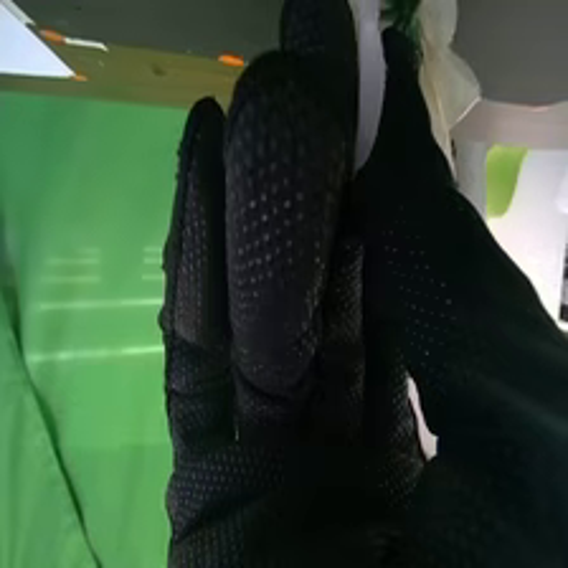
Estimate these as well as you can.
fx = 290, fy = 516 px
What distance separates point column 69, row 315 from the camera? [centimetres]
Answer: Approximately 106.8 cm
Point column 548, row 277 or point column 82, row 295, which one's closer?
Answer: Point column 82, row 295
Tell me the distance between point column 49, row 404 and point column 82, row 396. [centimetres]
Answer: Approximately 11.1 cm
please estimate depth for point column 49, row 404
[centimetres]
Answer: Approximately 108.0 cm
